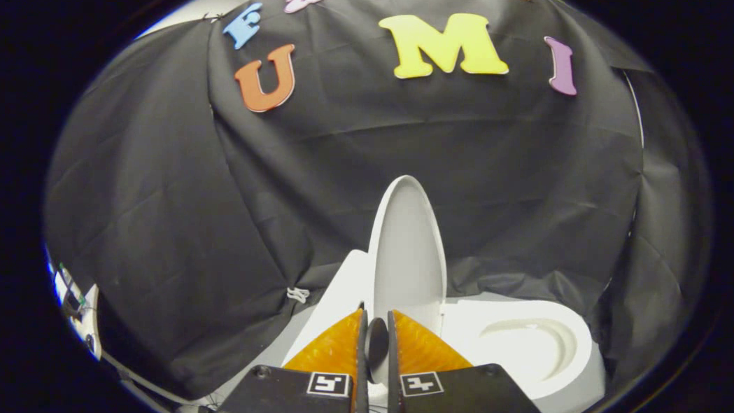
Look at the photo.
| pixel 327,213 or pixel 488,138 in front | Pixel 488,138 |
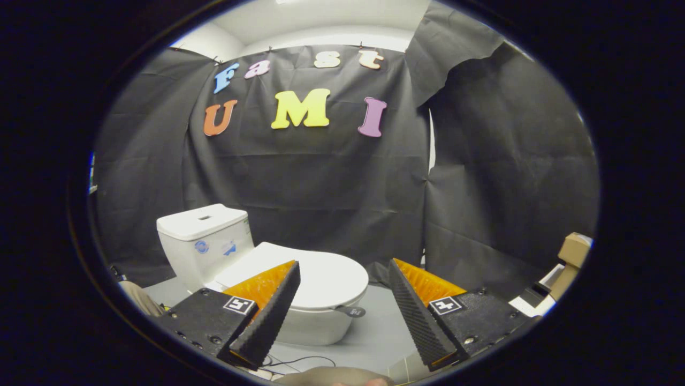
| pixel 449,108 or pixel 333,138 in front | Pixel 449,108 |
